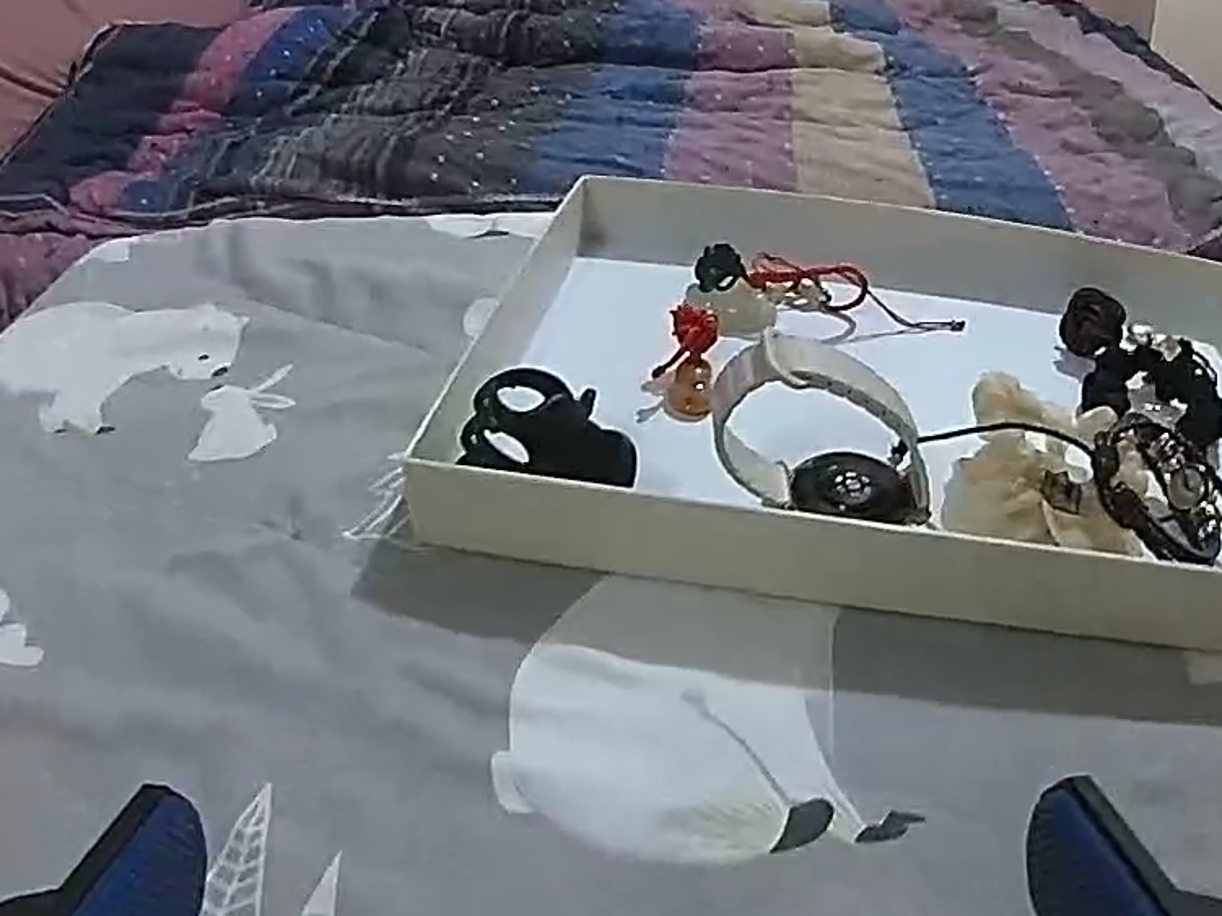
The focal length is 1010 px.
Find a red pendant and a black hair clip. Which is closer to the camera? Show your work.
Red pendant: at (693, 340), depth ≈ 38.3 cm
Black hair clip: at (547, 438), depth ≈ 31.6 cm
Depths: 31.6 < 38.3
Closer: black hair clip
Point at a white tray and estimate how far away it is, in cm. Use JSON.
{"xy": [897, 576], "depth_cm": 28.3}
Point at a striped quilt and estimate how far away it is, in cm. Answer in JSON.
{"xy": [693, 96], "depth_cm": 138.6}
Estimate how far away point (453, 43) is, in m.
1.630
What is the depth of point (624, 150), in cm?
120.2
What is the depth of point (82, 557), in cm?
31.4
